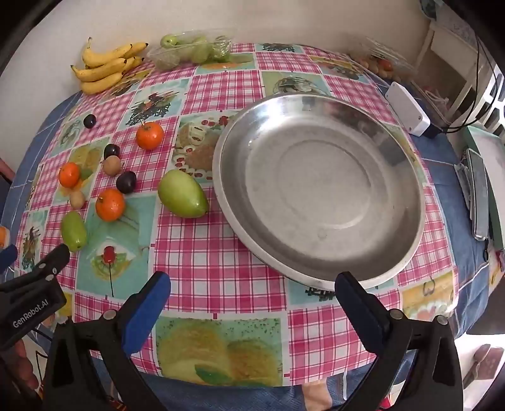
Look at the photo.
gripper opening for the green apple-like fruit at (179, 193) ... 3.5 cm
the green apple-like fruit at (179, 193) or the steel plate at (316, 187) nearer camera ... the green apple-like fruit
